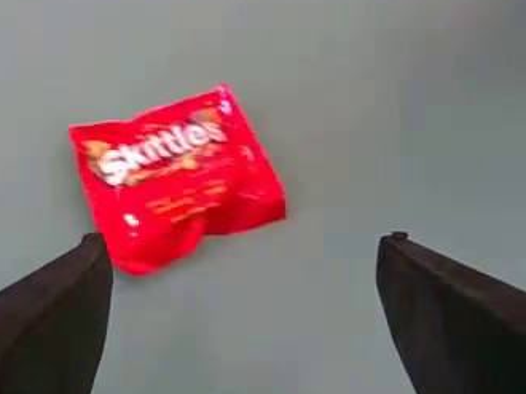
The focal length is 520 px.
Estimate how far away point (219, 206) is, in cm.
22.1
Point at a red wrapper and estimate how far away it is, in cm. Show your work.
Location: (176, 173)
Edges: (91, 208), (255, 140)
Size in the image = sqrt((255 - 91)^2 + (208 - 140)^2) = 178 px
Physical size: about 7.9 cm
Distance = focal length * physical size / size in the image = 520 * 7.9 / 178 = 23.1 cm
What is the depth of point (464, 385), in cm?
7.7
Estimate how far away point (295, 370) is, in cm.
20.0
